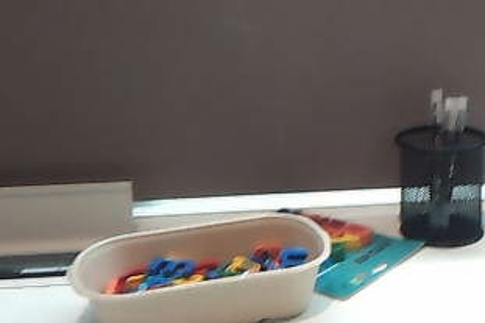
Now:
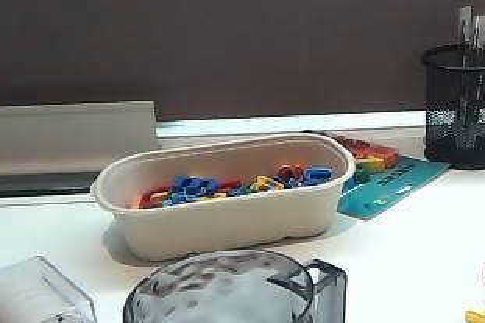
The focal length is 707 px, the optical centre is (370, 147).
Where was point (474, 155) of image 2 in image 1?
[448, 232]
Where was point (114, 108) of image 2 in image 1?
[92, 189]
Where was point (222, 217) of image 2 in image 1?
[198, 301]
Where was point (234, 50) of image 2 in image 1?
[213, 131]
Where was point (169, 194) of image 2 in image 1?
[145, 277]
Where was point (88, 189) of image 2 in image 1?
[64, 272]
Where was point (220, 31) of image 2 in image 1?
[199, 113]
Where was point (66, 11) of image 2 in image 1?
[47, 95]
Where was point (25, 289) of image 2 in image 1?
out of view
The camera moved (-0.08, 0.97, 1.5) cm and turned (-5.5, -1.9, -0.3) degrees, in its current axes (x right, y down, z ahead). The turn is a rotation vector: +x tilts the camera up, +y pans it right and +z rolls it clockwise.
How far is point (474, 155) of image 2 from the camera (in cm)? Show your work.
In image 1: (448, 232)
Lens distortion: small
Without the rotation = (448, 232) rotated by (5.5, 1.9, 0.3) degrees = (471, 164)
Disparity in y = 164 - 155 = 9 px, too small to triangulate
Depth ≈ 65.3 cm
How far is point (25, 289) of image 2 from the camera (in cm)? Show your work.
In image 1: out of view, so can't triangulate
Depth ≈ 40.1 cm
